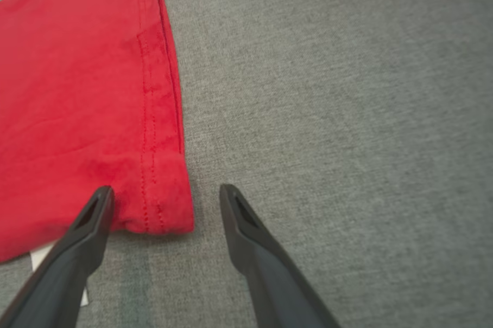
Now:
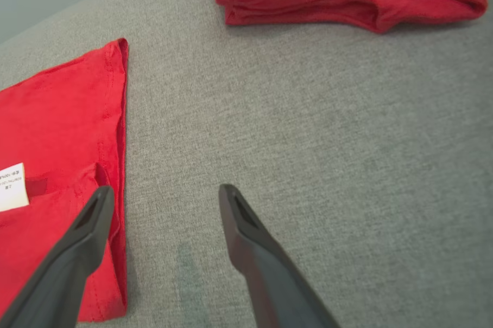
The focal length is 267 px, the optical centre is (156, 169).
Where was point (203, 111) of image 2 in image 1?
[279, 41]
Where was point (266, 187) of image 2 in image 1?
[379, 119]
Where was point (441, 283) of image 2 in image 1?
out of view
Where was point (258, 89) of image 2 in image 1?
[346, 20]
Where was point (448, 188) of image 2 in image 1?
out of view
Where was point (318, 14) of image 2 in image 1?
out of view
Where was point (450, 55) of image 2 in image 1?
out of view
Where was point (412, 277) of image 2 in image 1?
out of view
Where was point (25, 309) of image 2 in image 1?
on the gripper
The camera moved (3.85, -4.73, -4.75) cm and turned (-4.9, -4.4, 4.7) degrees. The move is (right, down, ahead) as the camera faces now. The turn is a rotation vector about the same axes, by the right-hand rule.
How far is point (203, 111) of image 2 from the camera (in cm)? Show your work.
Same point in image 1: (279, 41)
Lens distortion: small
Corrected for the turn = (279, 41) rotated by (4.9, 4.4, -4.7) degrees = (299, -6)
Parallax in y = -6 - 111 = -117 px
Pixels from centre = -6 - 169 = -175 px
Depth = (focal length · move down - pixels from centre · move ahead) / parallax = (267 · (-4.73) - (-175) · (-4.75)) / (-117) = (-1262.91 - 831.25) / (-117) = -2094.16 / (-117) = 17.9 cm
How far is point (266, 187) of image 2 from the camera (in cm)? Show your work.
Same point in image 1: (379, 119)
Lens distortion: too large to triangulate
Depth by eye ≈ 14.6 cm
